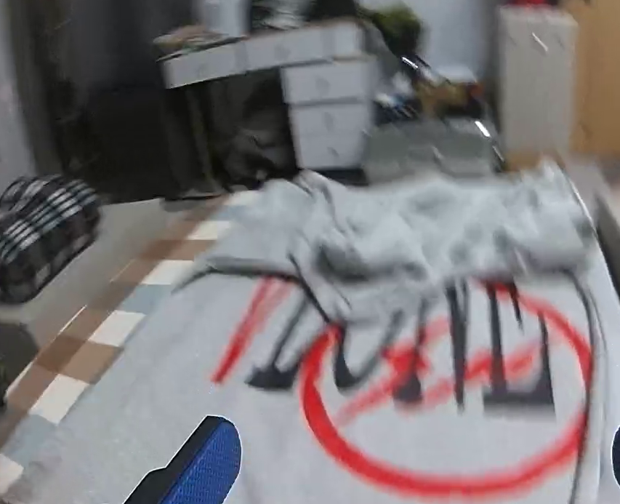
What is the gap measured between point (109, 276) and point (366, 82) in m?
1.27

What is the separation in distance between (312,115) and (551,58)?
2.990 feet

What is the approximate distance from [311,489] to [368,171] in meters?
1.34

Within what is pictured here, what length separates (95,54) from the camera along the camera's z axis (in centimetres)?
184.5

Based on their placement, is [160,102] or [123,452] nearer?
[123,452]

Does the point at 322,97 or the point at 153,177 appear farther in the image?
the point at 153,177

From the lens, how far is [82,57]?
6.182 ft

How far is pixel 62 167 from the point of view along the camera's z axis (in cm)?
240.6

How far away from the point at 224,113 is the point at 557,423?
2.09 metres

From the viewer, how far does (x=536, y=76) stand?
4.287 feet

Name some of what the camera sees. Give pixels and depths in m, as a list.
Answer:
- checked-cloth tabletop (74,340): 0.502 m

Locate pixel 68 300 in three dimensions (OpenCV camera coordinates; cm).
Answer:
(-33.5, 5.6, 54.6)

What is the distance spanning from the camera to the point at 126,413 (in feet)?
1.24

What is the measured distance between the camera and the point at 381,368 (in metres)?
0.36

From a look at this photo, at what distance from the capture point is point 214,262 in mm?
554

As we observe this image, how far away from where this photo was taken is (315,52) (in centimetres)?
159.5

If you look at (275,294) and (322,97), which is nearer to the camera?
(275,294)

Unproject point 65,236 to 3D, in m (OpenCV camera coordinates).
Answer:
(-0.355, -0.029, 0.571)
